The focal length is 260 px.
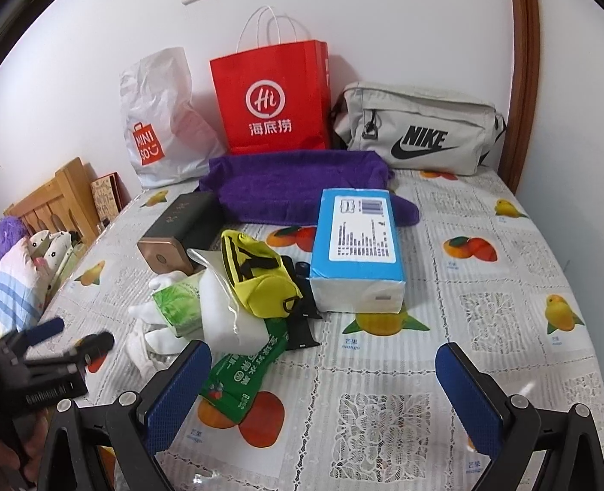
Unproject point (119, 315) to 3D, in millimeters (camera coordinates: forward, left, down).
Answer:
(297, 258, 90)

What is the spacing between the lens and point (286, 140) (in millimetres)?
536

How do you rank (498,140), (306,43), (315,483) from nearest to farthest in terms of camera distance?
(315,483) → (306,43) → (498,140)

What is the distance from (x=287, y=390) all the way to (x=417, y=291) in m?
0.176

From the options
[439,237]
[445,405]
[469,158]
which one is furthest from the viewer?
[469,158]

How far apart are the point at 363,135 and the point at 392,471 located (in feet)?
1.751

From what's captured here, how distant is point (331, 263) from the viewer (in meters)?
0.244

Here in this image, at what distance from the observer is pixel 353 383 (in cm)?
20.5

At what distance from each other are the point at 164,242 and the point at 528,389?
0.442m

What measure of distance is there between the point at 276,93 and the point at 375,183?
0.919ft

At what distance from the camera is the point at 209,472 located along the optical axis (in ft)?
0.490

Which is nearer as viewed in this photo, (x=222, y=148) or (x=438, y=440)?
(x=438, y=440)

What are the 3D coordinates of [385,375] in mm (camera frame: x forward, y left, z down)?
(205, -73, 115)

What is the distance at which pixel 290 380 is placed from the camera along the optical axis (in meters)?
0.216

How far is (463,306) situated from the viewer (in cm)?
24.5

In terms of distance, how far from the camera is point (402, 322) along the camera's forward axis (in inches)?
9.70

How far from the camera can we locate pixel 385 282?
8.91 inches

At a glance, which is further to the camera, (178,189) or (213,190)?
(178,189)

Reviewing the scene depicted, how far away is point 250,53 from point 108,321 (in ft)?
1.743

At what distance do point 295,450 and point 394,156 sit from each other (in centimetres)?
51.2

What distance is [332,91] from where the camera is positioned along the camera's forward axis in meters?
0.558

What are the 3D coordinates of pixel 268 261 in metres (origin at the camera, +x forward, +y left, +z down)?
(0.282, 0.036, 0.017)
